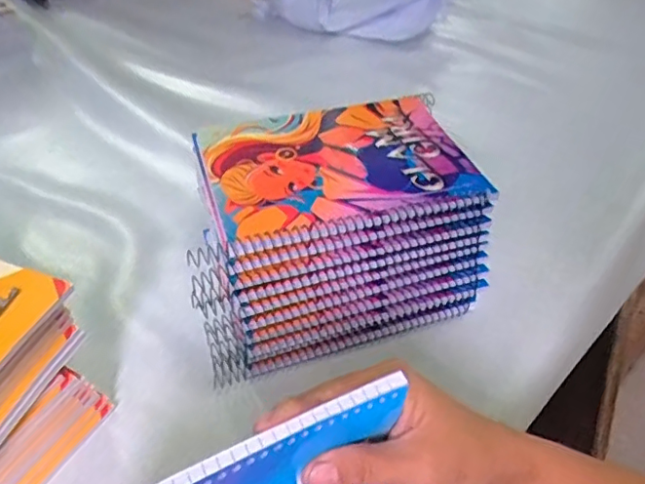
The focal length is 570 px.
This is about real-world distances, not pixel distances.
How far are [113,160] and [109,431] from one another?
0.33m

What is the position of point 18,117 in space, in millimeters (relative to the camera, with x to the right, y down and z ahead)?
(-385, -158, 718)

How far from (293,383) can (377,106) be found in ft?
0.80

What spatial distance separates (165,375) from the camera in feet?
1.39

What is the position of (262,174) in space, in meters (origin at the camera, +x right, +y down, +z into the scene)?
(-0.044, -0.050, 0.418)

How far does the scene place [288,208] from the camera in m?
0.39

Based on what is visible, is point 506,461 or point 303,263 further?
point 303,263

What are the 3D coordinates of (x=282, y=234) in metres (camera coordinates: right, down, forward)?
(-0.026, -0.005, 0.369)

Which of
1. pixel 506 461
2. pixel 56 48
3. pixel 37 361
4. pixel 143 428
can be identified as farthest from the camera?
pixel 56 48

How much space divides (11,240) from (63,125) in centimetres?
19.9

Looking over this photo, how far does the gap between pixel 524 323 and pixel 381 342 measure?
0.414 feet

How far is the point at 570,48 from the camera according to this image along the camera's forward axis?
30.87 inches

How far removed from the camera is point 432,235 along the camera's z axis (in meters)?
0.41

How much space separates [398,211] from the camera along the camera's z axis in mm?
389

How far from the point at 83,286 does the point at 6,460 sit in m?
0.17

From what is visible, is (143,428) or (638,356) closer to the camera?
(143,428)

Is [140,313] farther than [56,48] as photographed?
No

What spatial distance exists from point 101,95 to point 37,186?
0.19 metres

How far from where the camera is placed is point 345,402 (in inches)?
9.82

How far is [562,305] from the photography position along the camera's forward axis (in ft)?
1.60

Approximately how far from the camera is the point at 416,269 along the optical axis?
0.42 metres

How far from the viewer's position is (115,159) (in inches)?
24.62

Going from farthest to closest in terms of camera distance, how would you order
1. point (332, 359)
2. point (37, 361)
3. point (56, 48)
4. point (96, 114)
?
point (56, 48)
point (96, 114)
point (332, 359)
point (37, 361)
